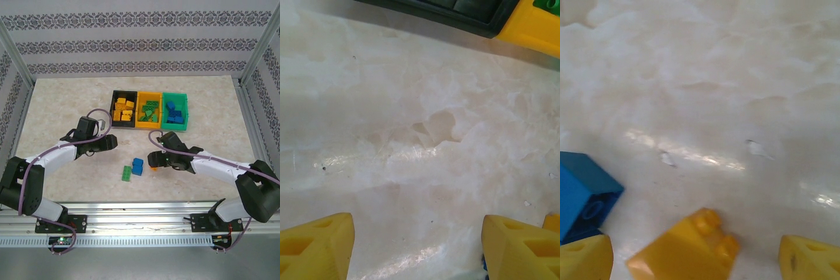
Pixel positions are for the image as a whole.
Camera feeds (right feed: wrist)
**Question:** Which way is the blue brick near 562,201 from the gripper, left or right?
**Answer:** left

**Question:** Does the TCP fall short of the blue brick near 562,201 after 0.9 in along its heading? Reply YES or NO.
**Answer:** YES

